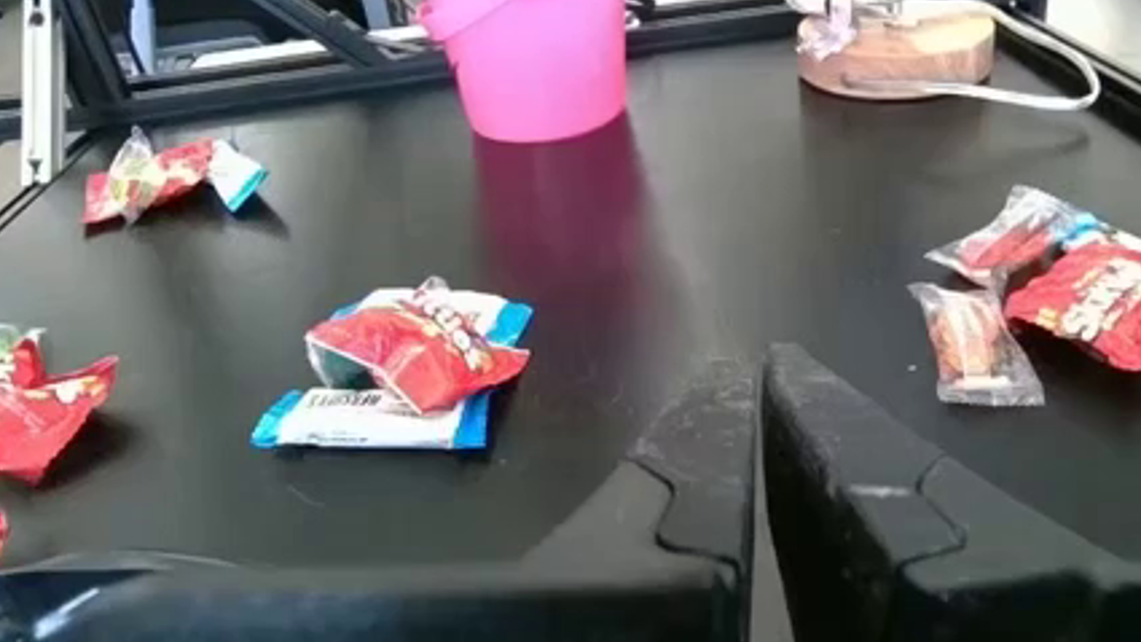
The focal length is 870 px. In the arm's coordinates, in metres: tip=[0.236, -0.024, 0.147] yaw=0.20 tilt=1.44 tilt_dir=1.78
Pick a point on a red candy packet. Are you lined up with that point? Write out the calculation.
Red candy packet: pixel (414, 339)
Where the gripper would land if lowered straight down: below the image
Error right in the image ~ -0.119 m
Error up in the image ~ 0.201 m
Image right, in the arm's axes = (cos(yaw), sin(yaw)) = (cos(0.20), sin(0.20)) = (0.980, 0.199)
Image up, in the arm's axes = (-sin(yaw), cos(yaw)) = (-0.199, 0.980)
Move = error right * image right + error up * image up = -0.119 * (0.980, 0.199) + 0.201 * (-0.199, 0.980) = (-0.157, 0.173) m
Goal = tip + move = (0.236, -0.024) + (-0.157, 0.173) = (0.079, 0.149) m
Distance to move = sqrt((-0.157)**2 + 0.173**2) = 0.234 m
Lined up (within 0.02 m)? 0.234 >= 0.02, so no
